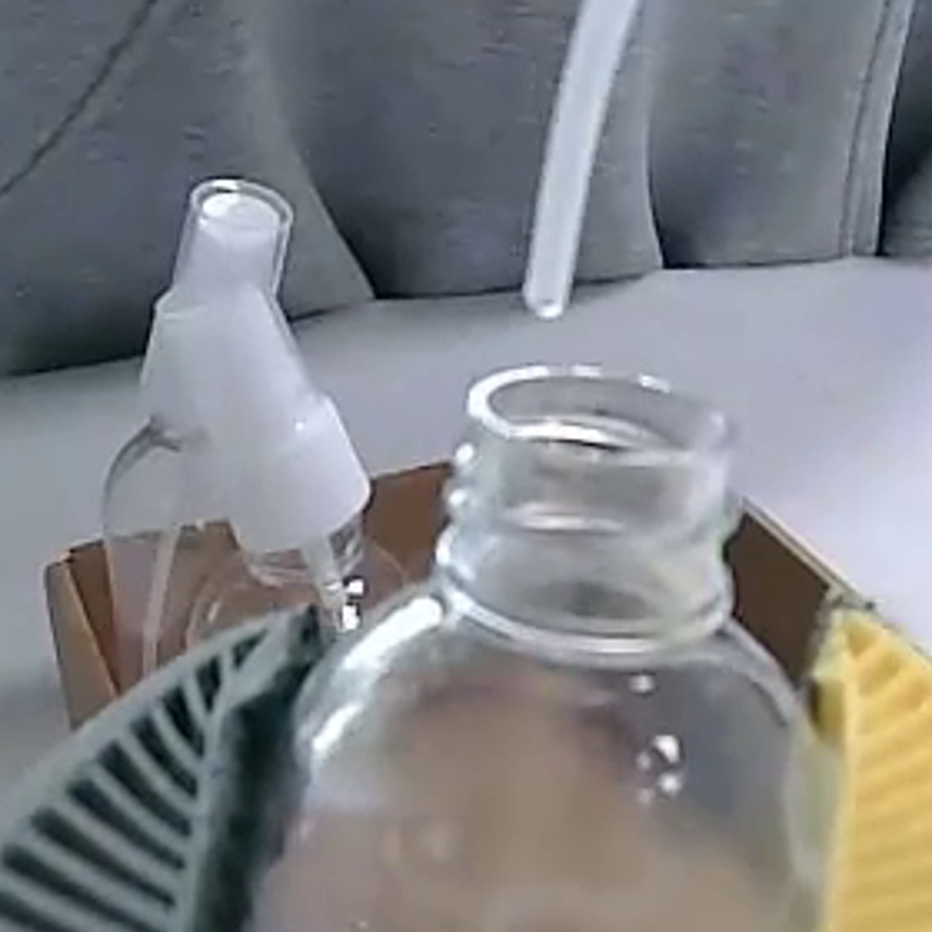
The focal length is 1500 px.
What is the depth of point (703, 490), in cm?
10.3
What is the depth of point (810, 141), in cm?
53.6
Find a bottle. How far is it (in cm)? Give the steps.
Pixel: (537, 903)
Opposite edges: (292, 748), (834, 766)
Span in pixels = sqrt((834 - 292)^2 + (766 - 748)^2) = 542 px
True span ≈ 3.9 cm
Depth = focal length * true span / span in pixels = 1500 * 3.9 / 542 = 10.8 cm
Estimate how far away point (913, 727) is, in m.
0.104
